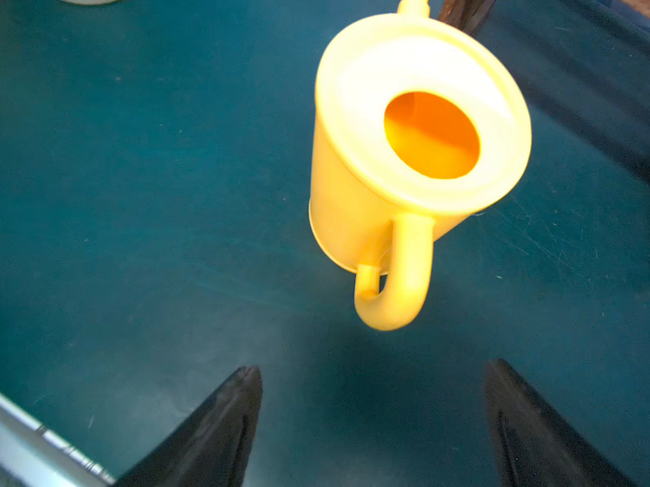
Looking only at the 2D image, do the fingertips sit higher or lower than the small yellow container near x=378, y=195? Lower
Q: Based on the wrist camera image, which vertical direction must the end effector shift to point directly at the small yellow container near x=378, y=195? Up
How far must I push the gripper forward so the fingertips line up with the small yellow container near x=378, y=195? 0.041 m
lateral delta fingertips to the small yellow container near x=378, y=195 Right: 0.003 m
